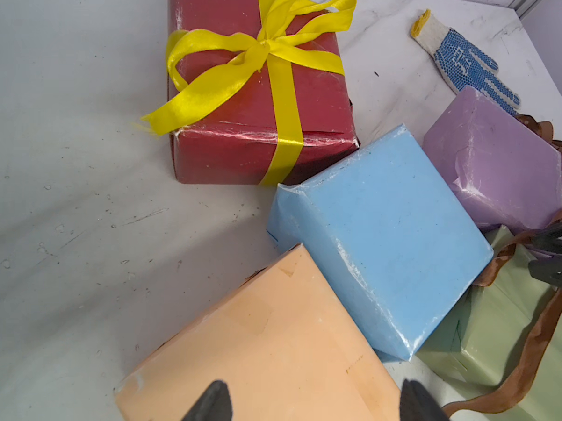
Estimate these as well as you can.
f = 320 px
Along the image's vertical axis, the tied yellow ribbon bow @ <263, 48> is displaced from the peach box @ <278, 380> in this direction: up.
To avoid the peach box @ <278, 380>, the gripper should sidestep right.
The gripper backs away from the tied yellow ribbon bow @ <263, 48> by moving to the right.
